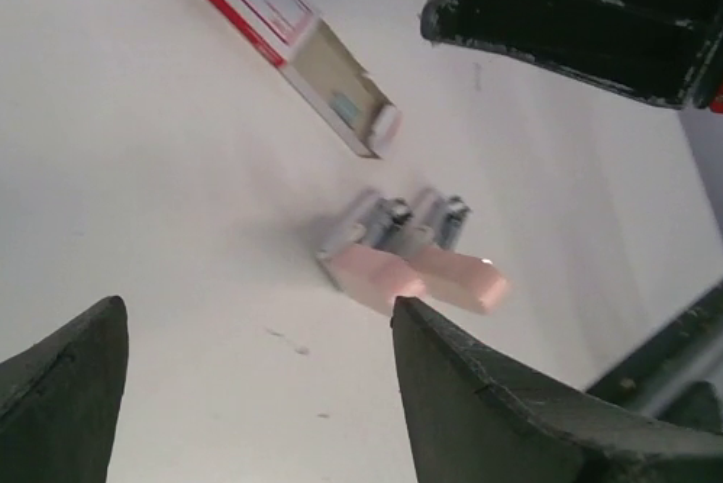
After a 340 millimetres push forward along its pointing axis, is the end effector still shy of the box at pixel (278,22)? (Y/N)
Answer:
N
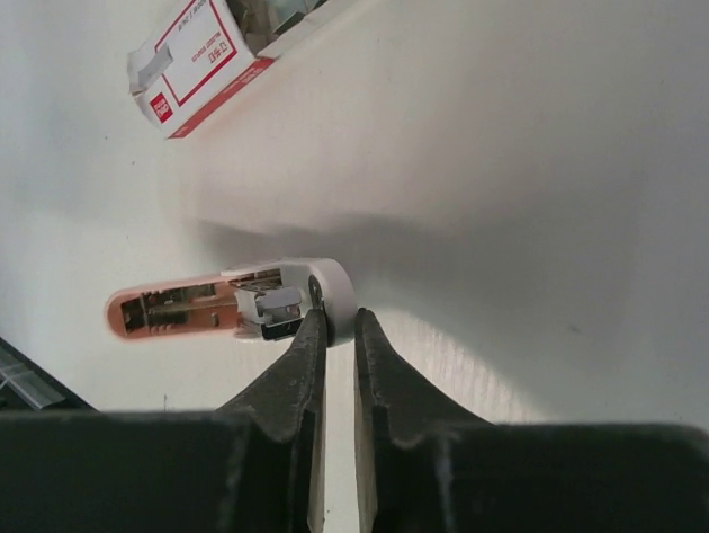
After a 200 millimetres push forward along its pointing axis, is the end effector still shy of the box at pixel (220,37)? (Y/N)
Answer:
N
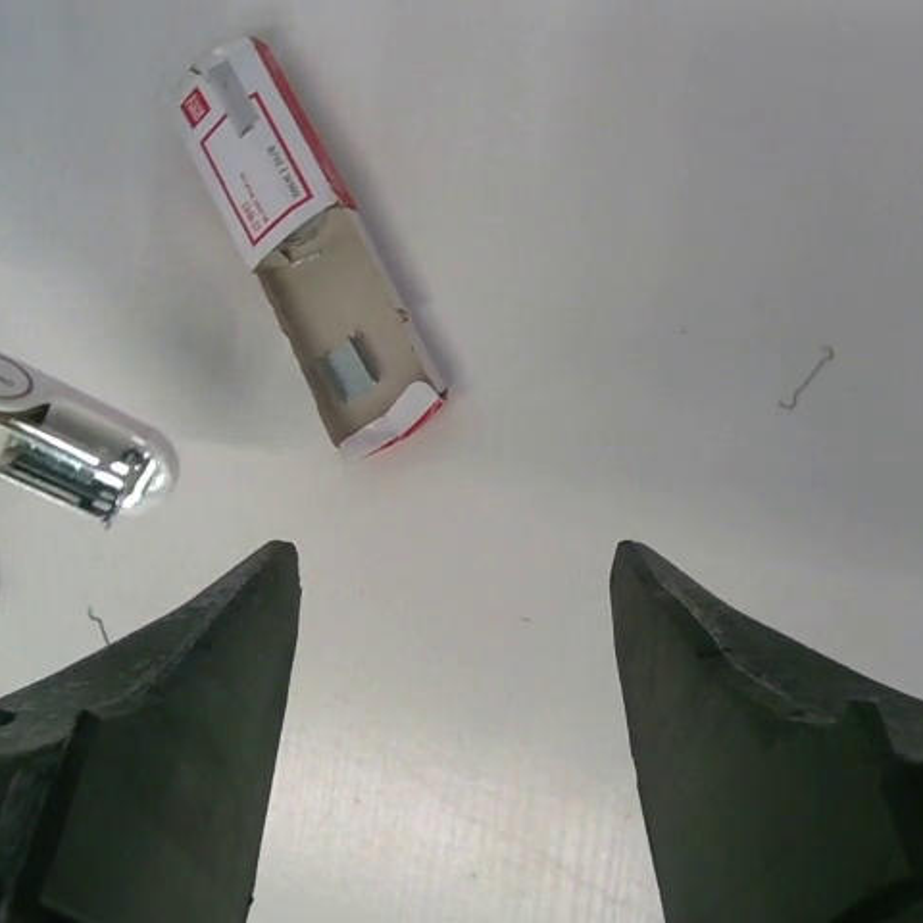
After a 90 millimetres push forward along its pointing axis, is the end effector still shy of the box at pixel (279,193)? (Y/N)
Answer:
Y
